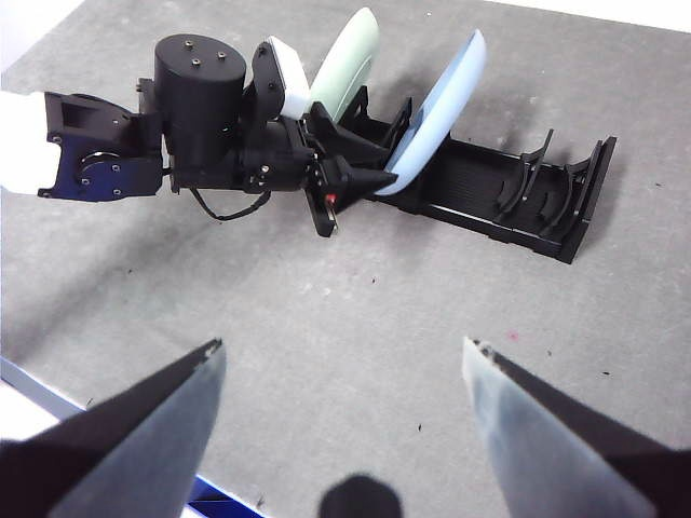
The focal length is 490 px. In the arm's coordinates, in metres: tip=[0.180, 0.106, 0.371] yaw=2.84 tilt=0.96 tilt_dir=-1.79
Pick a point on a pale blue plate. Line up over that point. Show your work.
Pale blue plate: pixel (437, 108)
Where the gripper would land: (390, 499)
Offset right in the image ≈ 0.057 m
Offset up in the image ≈ 0.305 m
Image right, in the arm's axes = (cos(yaw), sin(yaw)) = (cos(2.84), sin(2.84)) = (-0.955, 0.297)
Image up, in the arm's axes = (-sin(yaw), cos(yaw)) = (-0.297, -0.955)
Move = offset right × image right + offset up × image up = 0.057 × (-0.955, 0.297) + 0.305 × (-0.297, -0.955) = (-0.145, -0.274) m
New position = tip + move = (0.180, 0.106) + (-0.145, -0.274) = (0.035, -0.168) m
Distance to move = √((-0.145)² + (-0.274)²) = 0.310 m
Lined up already (within 0.02 m)? 0.310 ≥ 0.02, so no
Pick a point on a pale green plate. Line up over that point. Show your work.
Pale green plate: pixel (348, 59)
Where the gripper would land: (390, 499)
Offset right in the image ≈ -0.023 m
Offset up in the image ≈ 0.361 m
Image right, in the arm's axes = (cos(yaw), sin(yaw)) = (cos(2.84), sin(2.84)) = (-0.955, 0.297)
Image up, in the arm's axes = (-sin(yaw), cos(yaw)) = (-0.297, -0.955)
Move = offset right × image right + offset up × image up = -0.023 × (-0.955, 0.297) + 0.361 × (-0.297, -0.955) = (-0.085, -0.352) m
New position = tip + move = (0.180, 0.106) + (-0.085, -0.352) = (0.095, -0.246) m
Distance to move = √((-0.085)² + (-0.352)²) = 0.362 m
Lined up already (within 0.02 m)? 0.362 ≥ 0.02, so no
